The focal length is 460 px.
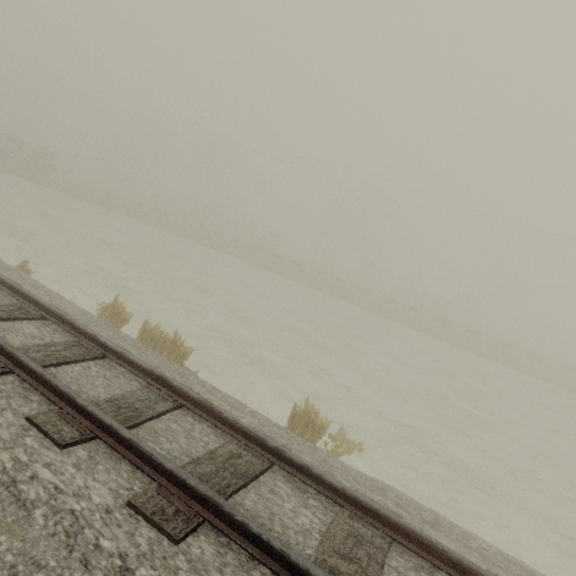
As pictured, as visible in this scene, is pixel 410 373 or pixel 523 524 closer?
pixel 523 524

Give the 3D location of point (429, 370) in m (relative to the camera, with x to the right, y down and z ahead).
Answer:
(6.15, 3.56, 22.22)

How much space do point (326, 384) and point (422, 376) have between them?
7.44m

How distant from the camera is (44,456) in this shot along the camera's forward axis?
4.08 meters

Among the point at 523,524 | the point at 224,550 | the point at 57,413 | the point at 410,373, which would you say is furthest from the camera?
the point at 410,373

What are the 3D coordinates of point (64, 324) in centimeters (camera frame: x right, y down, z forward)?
(-351, 56, 692)

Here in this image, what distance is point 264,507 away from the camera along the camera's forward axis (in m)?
4.79

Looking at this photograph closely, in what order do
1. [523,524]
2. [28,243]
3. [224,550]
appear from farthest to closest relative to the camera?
1. [28,243]
2. [523,524]
3. [224,550]

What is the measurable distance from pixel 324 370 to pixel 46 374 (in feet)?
38.5

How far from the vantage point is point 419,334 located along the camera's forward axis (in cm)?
3230

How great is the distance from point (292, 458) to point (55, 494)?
8.60 feet

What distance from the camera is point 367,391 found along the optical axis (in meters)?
15.4

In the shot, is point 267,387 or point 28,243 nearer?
point 267,387

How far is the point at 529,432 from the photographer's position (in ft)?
58.8

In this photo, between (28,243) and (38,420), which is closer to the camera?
(38,420)

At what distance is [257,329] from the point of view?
58.8 feet

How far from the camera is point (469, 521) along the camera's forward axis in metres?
9.53

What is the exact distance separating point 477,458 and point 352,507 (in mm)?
9218

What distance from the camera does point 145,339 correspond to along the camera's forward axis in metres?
8.68

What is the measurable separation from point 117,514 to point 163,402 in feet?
6.97
